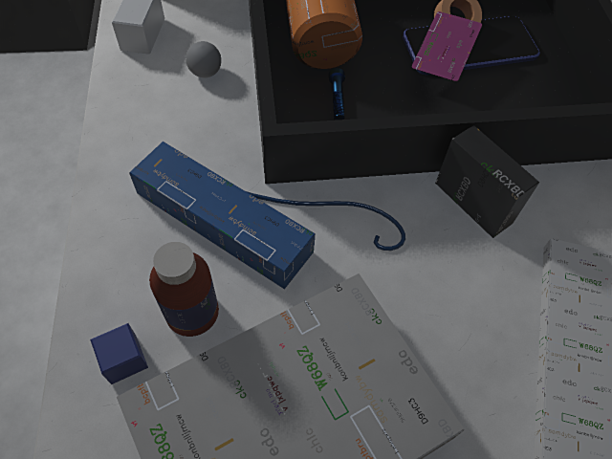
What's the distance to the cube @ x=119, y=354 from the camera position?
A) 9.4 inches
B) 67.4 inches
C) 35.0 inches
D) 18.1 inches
D)

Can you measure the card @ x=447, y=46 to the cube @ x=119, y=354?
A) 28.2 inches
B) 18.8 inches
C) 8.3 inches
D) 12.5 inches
B)

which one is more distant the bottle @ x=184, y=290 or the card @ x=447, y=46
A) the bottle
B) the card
B)

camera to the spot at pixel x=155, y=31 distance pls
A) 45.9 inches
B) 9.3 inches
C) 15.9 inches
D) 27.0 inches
D)

